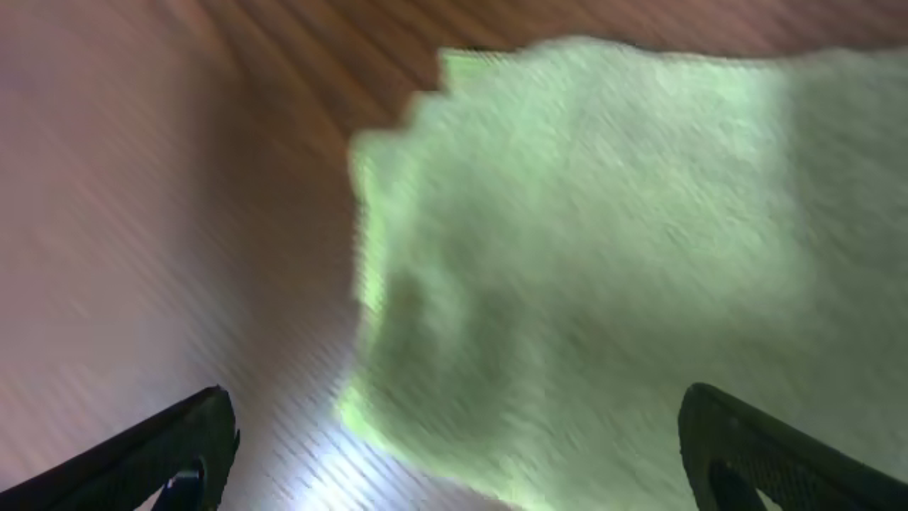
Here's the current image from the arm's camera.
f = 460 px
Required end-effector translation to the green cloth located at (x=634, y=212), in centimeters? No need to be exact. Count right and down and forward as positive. [6, -2, 6]
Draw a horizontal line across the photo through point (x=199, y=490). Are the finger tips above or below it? above
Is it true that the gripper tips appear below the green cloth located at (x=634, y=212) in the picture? yes
